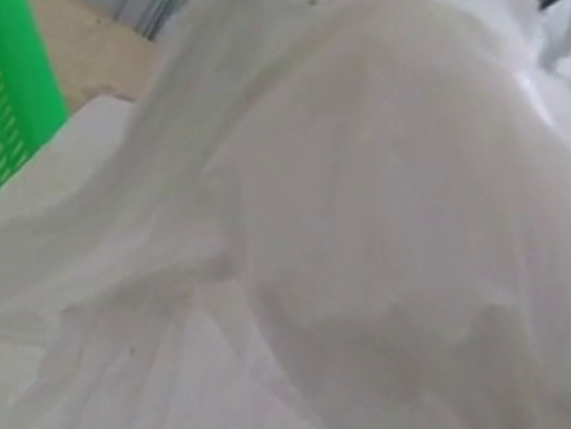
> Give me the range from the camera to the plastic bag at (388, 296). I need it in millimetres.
75 mm
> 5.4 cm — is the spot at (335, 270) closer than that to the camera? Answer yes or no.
no
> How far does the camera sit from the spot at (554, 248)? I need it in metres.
0.067 m
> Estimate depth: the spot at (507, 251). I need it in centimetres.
6.8 cm
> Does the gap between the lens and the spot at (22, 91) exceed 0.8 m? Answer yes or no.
no
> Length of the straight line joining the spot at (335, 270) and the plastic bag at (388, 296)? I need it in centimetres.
0.5 cm
